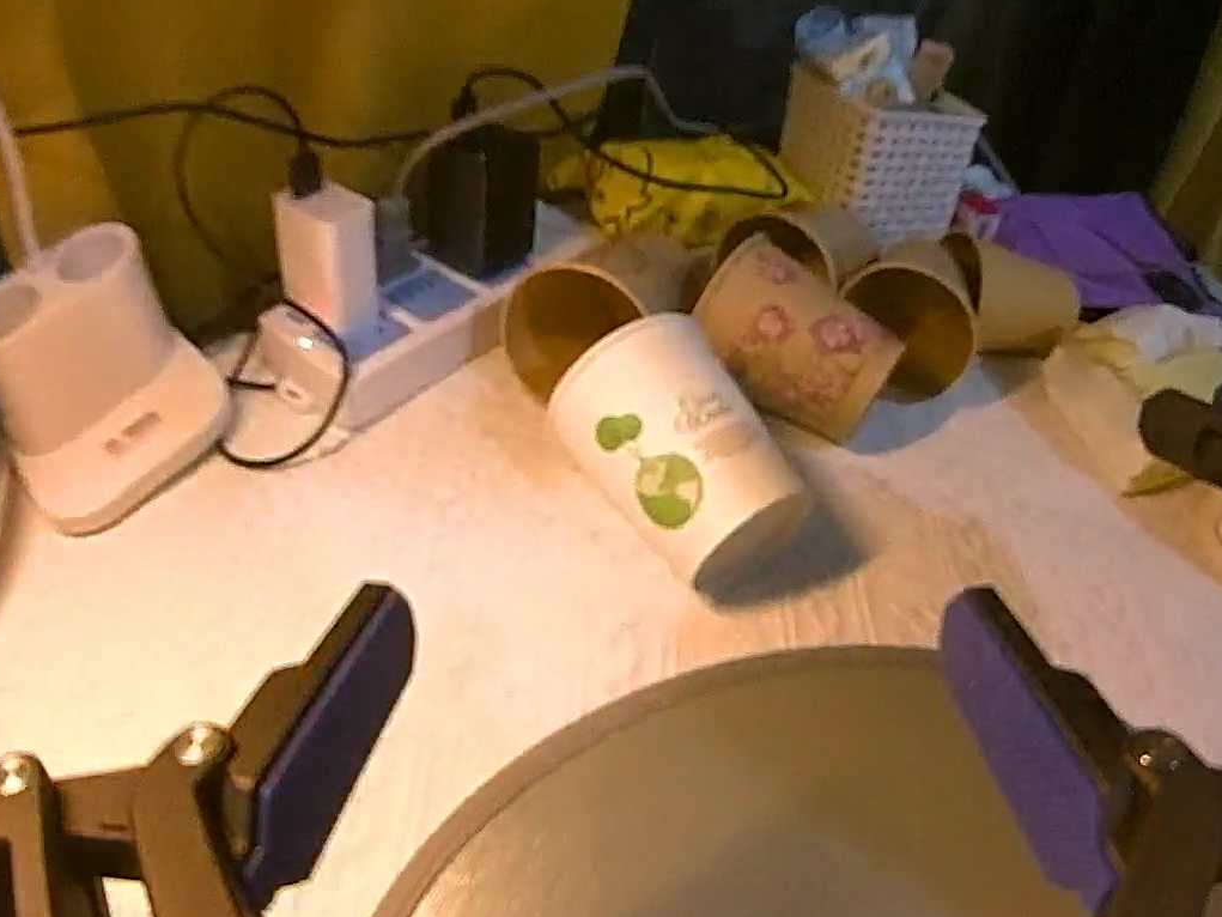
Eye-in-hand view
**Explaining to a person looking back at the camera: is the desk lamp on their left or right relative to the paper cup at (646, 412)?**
right

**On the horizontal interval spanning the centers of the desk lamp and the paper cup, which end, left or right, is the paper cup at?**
right

